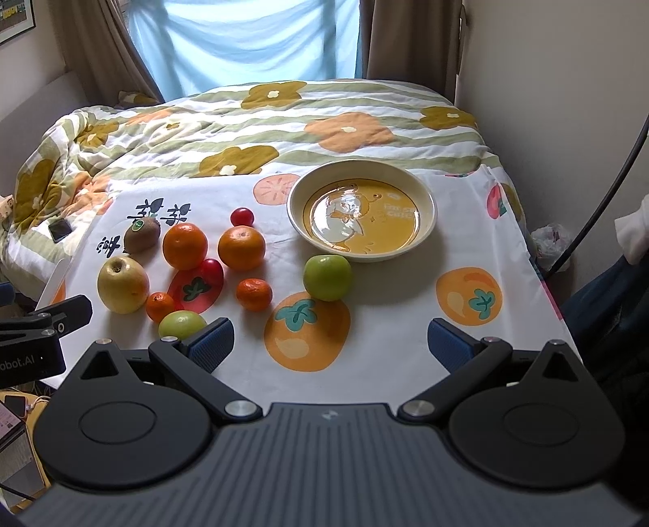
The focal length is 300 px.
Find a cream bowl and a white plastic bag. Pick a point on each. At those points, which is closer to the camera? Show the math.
Cream bowl: pixel (323, 176), depth ≈ 45.6 cm
White plastic bag: pixel (551, 238), depth ≈ 73.9 cm
Comparison: 45.6 < 73.9
Answer: cream bowl
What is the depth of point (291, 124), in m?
1.000
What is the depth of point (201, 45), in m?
1.308
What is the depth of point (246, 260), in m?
0.348
